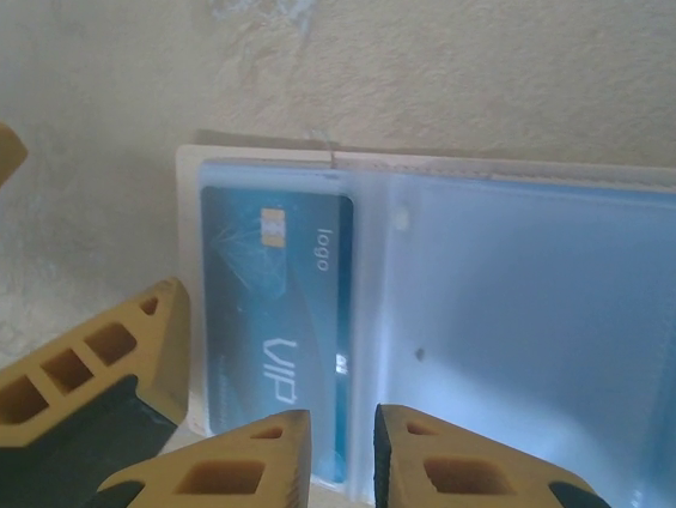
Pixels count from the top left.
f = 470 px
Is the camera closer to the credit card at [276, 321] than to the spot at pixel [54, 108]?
Yes
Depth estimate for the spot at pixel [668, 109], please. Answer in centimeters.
8.9 centimeters
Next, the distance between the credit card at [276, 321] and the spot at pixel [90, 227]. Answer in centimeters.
11.4 centimeters
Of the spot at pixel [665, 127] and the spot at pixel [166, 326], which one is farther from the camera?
The spot at pixel [166, 326]
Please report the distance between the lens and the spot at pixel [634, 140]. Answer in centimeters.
9.3 centimeters
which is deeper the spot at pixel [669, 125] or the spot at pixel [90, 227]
The spot at pixel [90, 227]
